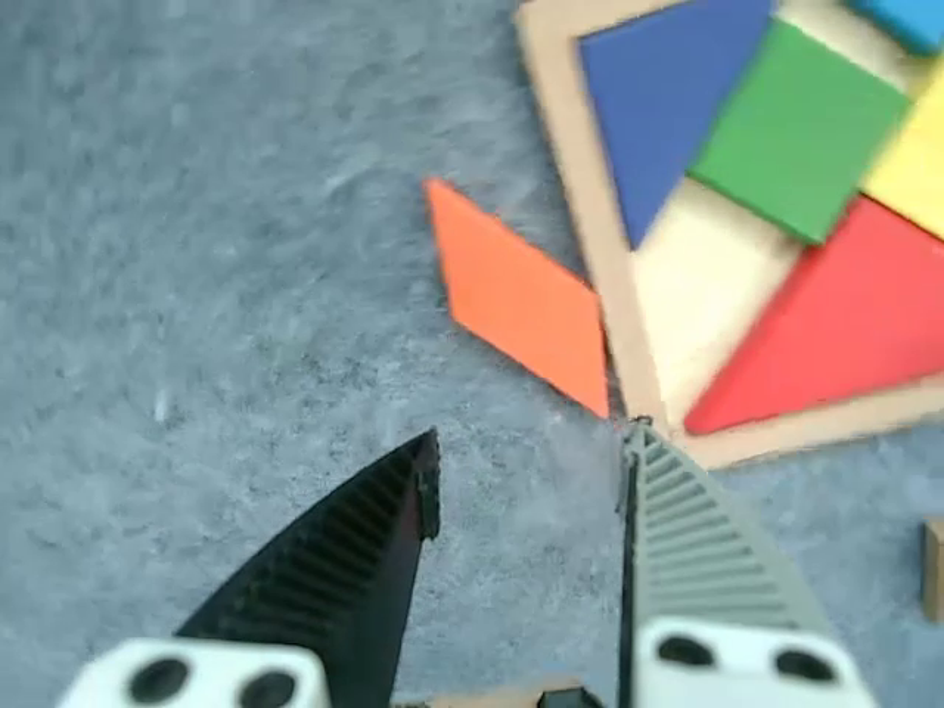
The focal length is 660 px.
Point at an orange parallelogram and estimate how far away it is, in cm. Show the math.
Location: (521, 297)
Edges: (485, 341), (547, 255)
Size in pixels = sqrt((547 - 485)^2 + (341 - 255)^2) = 106 px
Physical size: about 2.6 cm
Distance from the camera = focal length * physical size / size in pixels = 660 * 2.6 / 106 = 16.2 cm
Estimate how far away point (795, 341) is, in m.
0.163
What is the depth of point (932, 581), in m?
0.195
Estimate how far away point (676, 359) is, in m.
0.172
